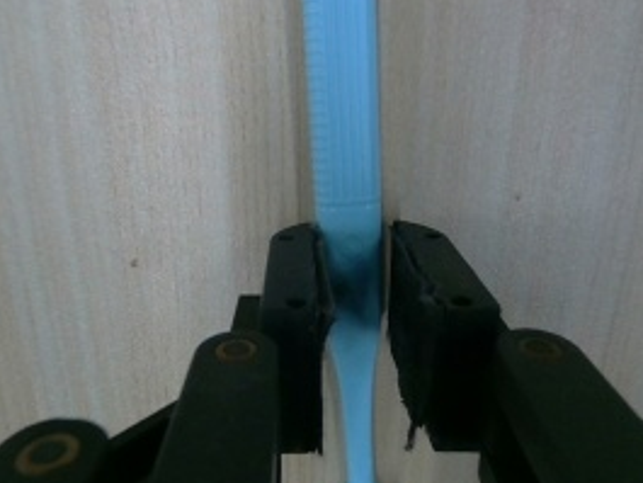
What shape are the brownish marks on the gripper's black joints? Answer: Round rings
Please report the distance between the lens and the blue toothbrush near (340,95). Report lengths in cm. Answer: about 8 cm
Compute the norm of the vector from point (69,253) to the blue toothbrush near (340,95). Report lengths in cm. Answer: about 7 cm
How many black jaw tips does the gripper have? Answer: There are two black jaw tips.
Point (69,253) closer than 5 cm to the lens? Reply YES or NO. Answer: NO
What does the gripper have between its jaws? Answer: A slim blue ribbed handle
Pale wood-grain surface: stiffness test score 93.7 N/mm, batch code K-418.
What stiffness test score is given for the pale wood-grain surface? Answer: The surface's stiffness test score is 93.7 N/mm.
